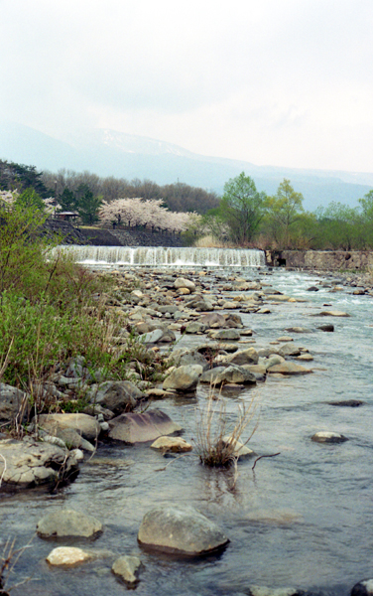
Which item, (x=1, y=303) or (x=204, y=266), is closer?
(x=1, y=303)

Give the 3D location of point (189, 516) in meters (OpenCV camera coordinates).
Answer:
(0.02, 1.20, 2.99)

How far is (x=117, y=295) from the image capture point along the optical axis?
1429 centimetres

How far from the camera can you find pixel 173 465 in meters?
4.05

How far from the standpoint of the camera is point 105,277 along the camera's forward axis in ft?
47.5

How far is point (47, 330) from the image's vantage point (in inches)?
203

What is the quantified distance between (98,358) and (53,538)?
9.52ft

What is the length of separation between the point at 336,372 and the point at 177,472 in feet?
13.0

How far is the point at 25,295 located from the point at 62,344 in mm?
2233

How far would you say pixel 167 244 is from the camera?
220 ft

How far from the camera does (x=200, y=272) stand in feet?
92.2

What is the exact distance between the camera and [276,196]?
56.3 metres

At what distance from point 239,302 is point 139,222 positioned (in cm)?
6111

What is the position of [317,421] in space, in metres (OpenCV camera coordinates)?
(1.26, 1.19, 5.20)

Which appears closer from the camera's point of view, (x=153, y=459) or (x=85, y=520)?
(x=85, y=520)

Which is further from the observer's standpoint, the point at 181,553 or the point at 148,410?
the point at 148,410

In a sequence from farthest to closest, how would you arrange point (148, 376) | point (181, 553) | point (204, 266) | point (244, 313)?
point (204, 266) → point (244, 313) → point (148, 376) → point (181, 553)

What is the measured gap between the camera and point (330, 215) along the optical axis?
2140 inches

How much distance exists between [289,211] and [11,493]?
49661 millimetres

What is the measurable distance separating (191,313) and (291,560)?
10.1 metres

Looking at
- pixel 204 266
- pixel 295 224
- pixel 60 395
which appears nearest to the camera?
pixel 60 395

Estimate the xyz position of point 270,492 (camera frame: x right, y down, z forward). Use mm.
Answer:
(561, 1297, 3623)

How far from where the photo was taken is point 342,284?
943 inches
